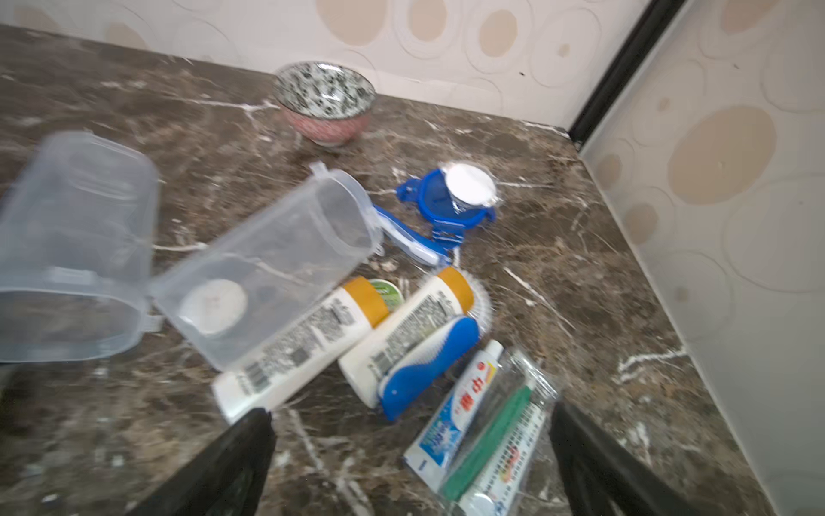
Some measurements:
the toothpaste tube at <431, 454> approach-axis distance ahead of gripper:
6 cm.
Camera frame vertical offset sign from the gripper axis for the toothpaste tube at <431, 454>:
Down.
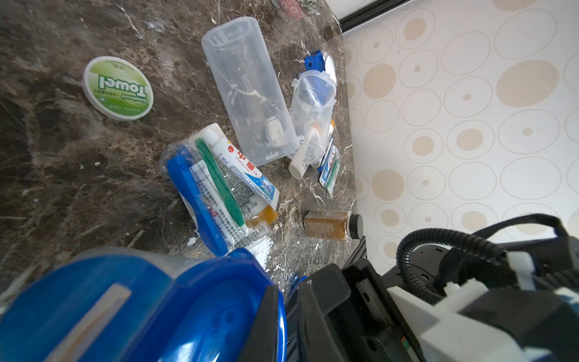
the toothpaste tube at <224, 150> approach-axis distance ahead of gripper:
12 cm.
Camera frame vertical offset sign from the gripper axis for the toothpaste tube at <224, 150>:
Up.
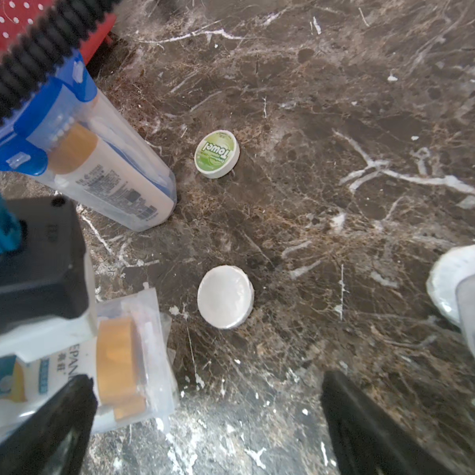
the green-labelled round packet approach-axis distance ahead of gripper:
20 cm.
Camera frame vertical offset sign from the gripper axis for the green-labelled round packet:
Up.
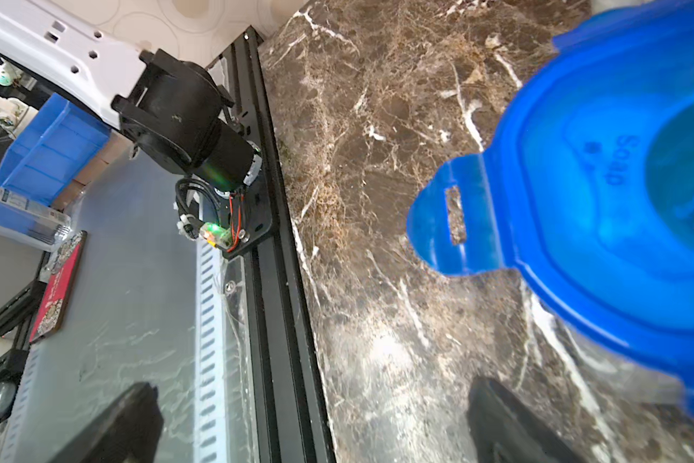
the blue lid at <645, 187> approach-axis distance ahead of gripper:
1 cm.
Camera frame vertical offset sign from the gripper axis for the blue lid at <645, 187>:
Up.
